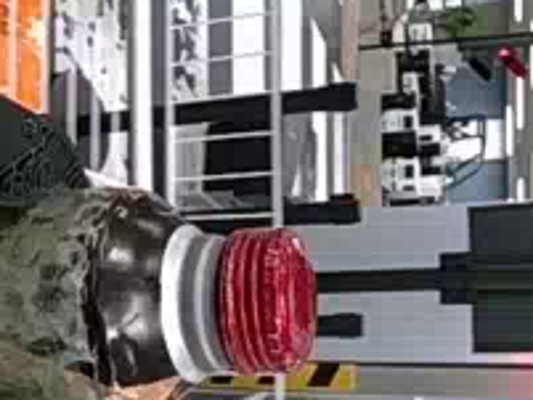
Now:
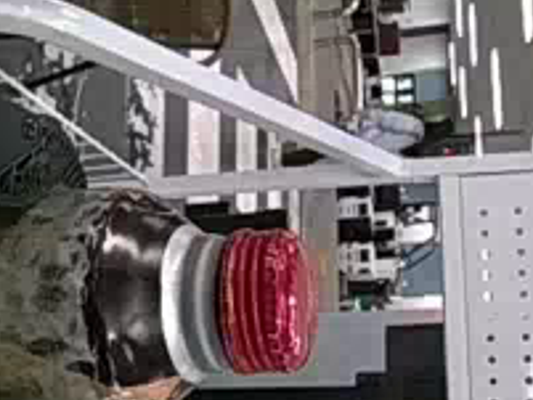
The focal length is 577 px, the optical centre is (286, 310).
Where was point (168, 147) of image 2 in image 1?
[212, 39]
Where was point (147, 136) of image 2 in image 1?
[190, 24]
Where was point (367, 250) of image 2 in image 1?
[412, 166]
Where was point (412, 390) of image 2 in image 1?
[502, 271]
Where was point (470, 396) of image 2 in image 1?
out of view
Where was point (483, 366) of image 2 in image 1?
out of view
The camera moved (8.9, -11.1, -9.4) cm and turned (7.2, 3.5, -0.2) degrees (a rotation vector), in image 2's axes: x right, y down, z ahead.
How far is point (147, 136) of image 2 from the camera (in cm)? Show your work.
Match in image 1: (190, 24)
Lens distortion: small
Without the rotation = (190, 24) rotated by (-7.2, -3.5, 0.2) degrees = (160, 106)
Shift in y = 106 − 136 = -30 px
Pixels from centre = 106 − 310 = -204 px
Depth = (focal length × move down − pixels from centre × move ahead) ÷ shift = (577 × (-11.1) − (-204) × (-9.4)) ÷ (-30) = (-6404.7 − 1917.6) ÷ (-30) = -8322.3 ÷ (-30) = 277.4 cm
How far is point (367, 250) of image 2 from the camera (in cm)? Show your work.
Match in image 1: (412, 166)
Lens distortion: small
Without the rotation = (412, 166) rotated by (-7.2, -3.5, 0.2) degrees = (373, 243)
Shift in y = 243 − 250 = -7 px, too small to triangulate
Depth by eye ≈ 895.2 cm
